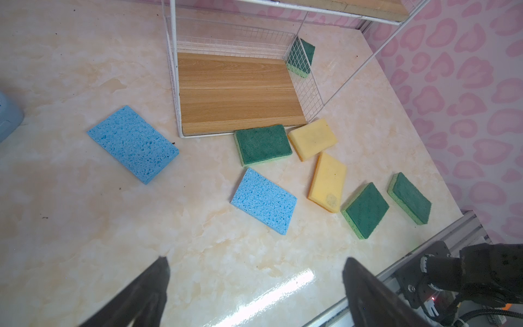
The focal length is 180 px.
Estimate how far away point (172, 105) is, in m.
0.371
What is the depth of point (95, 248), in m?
0.261
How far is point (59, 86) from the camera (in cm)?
31.6
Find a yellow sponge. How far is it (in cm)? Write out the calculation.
Location: (313, 138)
Edges: (305, 125), (319, 151)
Size in the image = √((319 - 305)² + (151 - 125)²) = 30 px
Physical size ≈ 6.9 cm
Distance from the camera = focal length · physical size / size in the image = 180 · 6.9 / 30 = 41.4 cm
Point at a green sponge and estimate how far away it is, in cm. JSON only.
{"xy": [364, 211], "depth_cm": 41.1}
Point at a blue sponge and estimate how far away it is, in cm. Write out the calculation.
Location: (124, 134)
Edges: (106, 119), (163, 168)
Size in the image = √((163 - 106)² + (168 - 119)²) = 75 px
Physical size ≈ 12.2 cm
Distance from the camera = focal length · physical size / size in the image = 180 · 12.2 / 75 = 29.3 cm
